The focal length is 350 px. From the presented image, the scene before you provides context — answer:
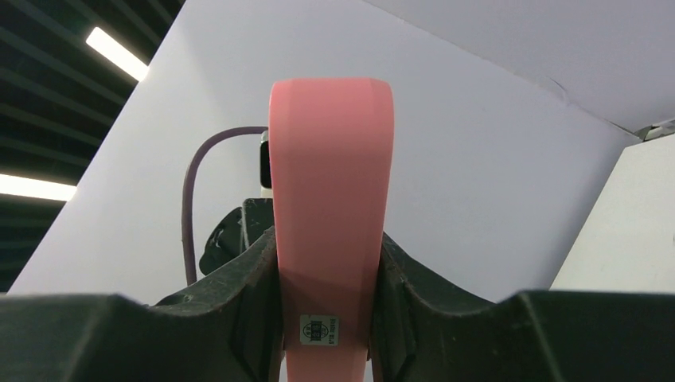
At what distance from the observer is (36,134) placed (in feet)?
6.300

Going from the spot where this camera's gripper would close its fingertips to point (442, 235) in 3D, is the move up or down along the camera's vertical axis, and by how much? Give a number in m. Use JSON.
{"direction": "down", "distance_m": 0.069}

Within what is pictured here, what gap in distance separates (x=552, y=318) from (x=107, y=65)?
2.578 meters

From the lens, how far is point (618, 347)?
0.031 metres

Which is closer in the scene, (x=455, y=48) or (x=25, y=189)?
(x=455, y=48)

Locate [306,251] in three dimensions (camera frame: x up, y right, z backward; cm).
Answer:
(-1.7, -0.8, -9.5)

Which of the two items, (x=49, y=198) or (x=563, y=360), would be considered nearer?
(x=563, y=360)

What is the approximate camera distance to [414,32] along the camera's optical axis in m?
0.706

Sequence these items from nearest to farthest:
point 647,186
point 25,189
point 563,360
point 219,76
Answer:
point 563,360
point 647,186
point 219,76
point 25,189

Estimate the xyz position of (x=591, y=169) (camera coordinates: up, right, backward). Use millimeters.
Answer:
(40, 494, -659)

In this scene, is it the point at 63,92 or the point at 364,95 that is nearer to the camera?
the point at 364,95

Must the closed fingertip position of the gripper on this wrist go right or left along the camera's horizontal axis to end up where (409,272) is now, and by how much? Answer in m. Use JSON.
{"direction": "right", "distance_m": 0.023}

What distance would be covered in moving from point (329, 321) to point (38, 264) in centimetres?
86.3

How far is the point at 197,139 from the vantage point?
27.96 inches

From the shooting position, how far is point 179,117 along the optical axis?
28.23 inches

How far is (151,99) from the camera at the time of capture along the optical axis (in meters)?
0.725

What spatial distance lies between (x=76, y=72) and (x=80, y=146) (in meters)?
0.480

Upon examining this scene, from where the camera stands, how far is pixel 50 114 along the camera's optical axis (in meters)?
1.939

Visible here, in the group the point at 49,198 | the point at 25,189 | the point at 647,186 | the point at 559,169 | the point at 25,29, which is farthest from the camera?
the point at 49,198

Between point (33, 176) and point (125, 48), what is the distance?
0.939 m

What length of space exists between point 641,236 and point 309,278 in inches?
23.39

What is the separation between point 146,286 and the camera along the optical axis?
68.9cm

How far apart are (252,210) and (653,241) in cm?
54.5

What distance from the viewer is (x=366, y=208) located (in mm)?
87

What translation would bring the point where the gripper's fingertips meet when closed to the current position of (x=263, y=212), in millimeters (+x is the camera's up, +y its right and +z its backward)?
(3, -46, -89)

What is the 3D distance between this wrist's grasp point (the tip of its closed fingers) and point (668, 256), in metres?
0.517

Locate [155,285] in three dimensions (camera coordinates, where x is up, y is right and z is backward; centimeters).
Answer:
(-19.0, -35.9, -68.8)
